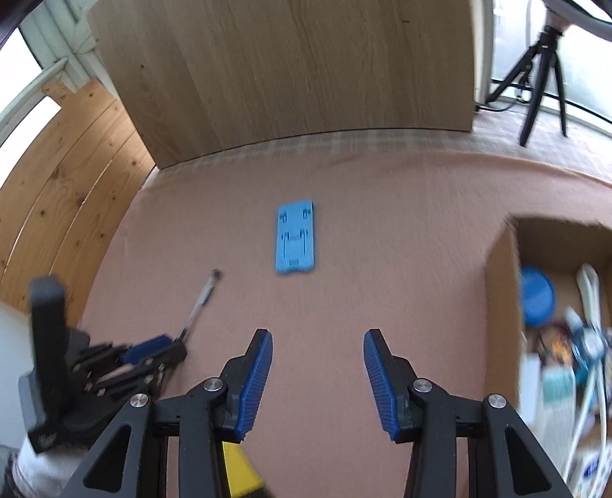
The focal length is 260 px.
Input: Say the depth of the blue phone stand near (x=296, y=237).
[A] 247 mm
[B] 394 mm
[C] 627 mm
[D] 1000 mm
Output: A
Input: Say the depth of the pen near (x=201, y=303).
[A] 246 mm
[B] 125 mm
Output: A
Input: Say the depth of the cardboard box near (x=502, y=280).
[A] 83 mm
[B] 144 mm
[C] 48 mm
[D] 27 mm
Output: B
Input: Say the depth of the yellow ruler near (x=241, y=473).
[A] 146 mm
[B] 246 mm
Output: A
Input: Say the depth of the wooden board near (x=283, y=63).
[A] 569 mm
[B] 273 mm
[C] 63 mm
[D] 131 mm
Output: B
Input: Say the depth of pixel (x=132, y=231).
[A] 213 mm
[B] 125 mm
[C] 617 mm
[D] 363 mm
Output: D
